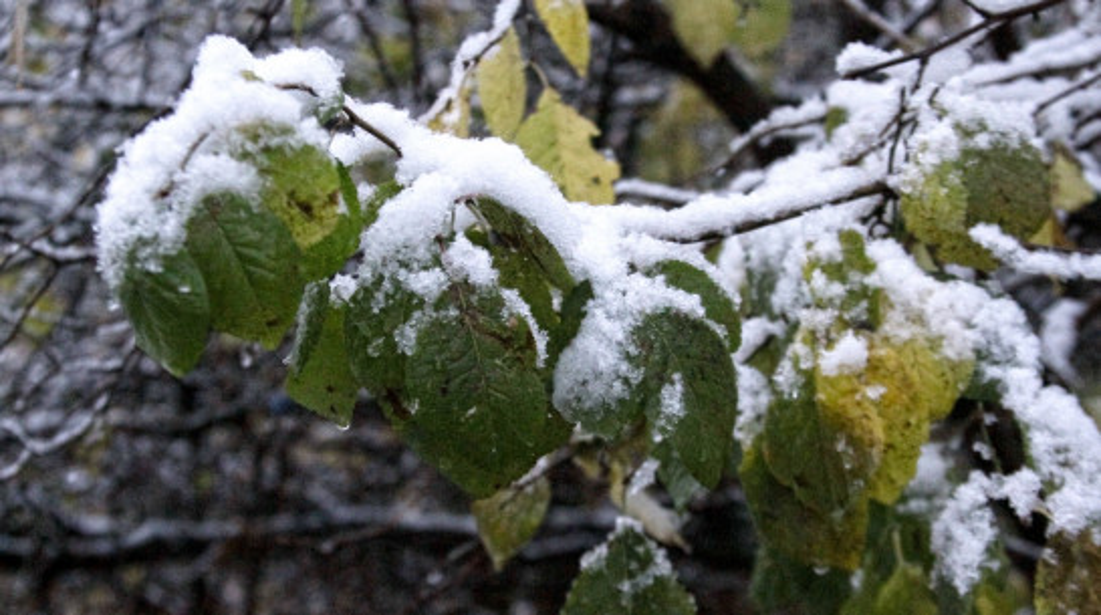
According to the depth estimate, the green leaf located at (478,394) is 363mm from the camera.
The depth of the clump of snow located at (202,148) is 343mm.
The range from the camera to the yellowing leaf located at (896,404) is 451mm.
